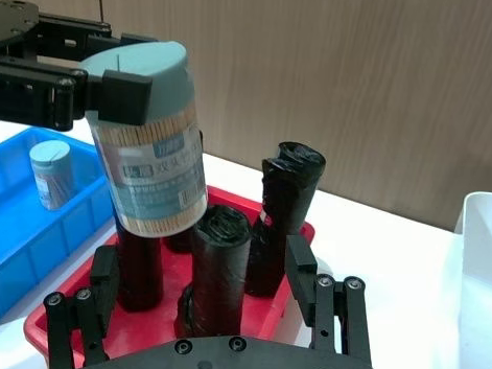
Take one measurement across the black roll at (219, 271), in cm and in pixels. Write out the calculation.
Actual span ≈ 3.8 cm
Edge pixels: (193, 269), (245, 274)
Apparent span = √((245 - 193)² + (274 - 269)²) = 52 px
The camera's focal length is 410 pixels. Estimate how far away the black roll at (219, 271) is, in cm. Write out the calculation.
Distance = focal length × actual span / apparent span = 410 × 3.8 / 52 = 30.0 cm
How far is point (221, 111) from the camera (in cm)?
64.0
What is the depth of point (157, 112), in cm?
16.5
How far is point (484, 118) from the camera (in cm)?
46.0
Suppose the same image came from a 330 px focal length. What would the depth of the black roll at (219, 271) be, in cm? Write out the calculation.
Distance = focal length × actual span / apparent span = 330 × 3.8 / 52 = 24.1 cm
